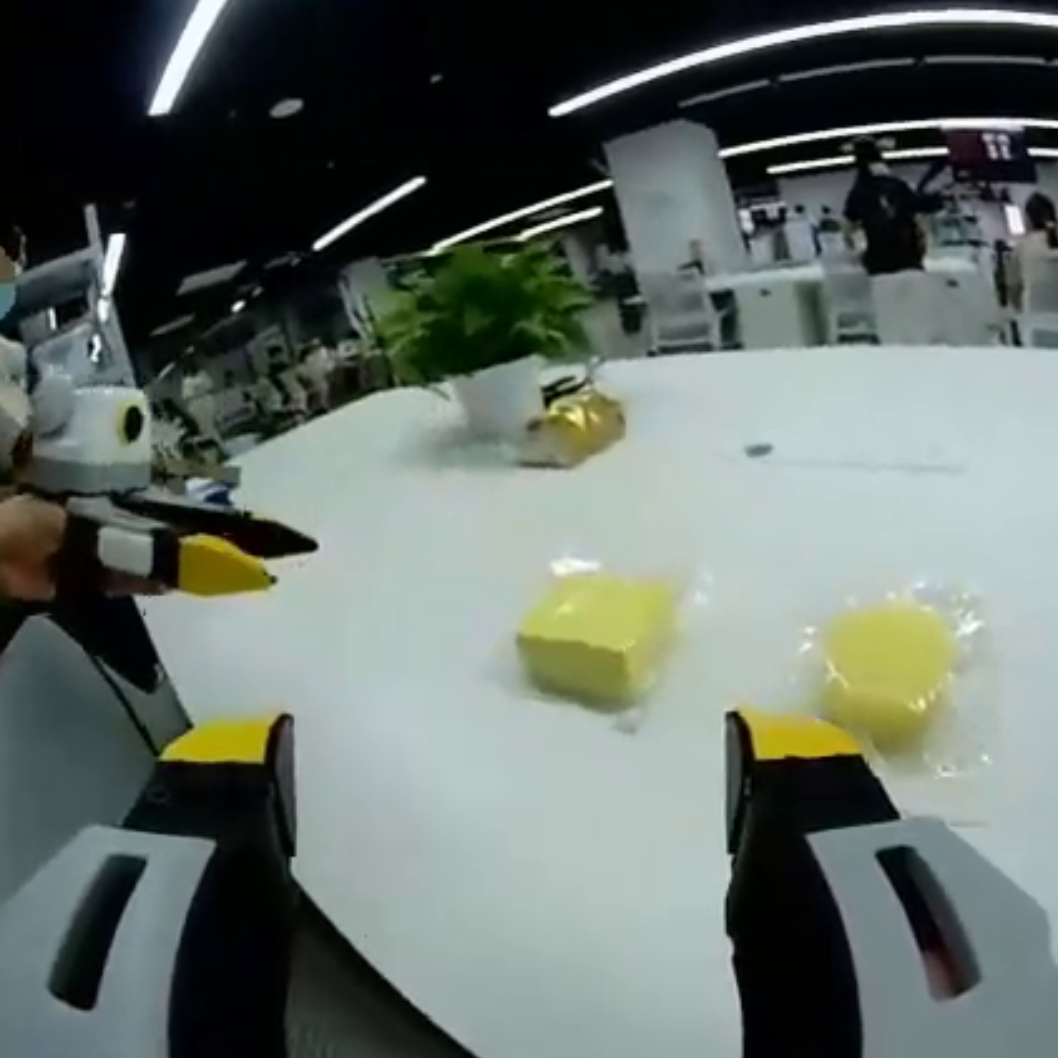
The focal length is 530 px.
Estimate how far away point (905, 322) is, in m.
2.117
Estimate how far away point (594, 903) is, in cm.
18.1
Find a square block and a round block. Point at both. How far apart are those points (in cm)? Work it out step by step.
Square block: pixel (594, 634), depth ~ 30.6 cm
Round block: pixel (883, 669), depth ~ 20.4 cm
Offset in the image plane ~ 13.5 cm
Depth offset = 30.6 - 20.4 = 10.2 cm
Total distance = sqrt(offset in the image plane**2 + depth offset**2) = sqrt(13.5**2 + 10.2**2) = 16.9 cm
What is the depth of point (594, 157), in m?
4.650
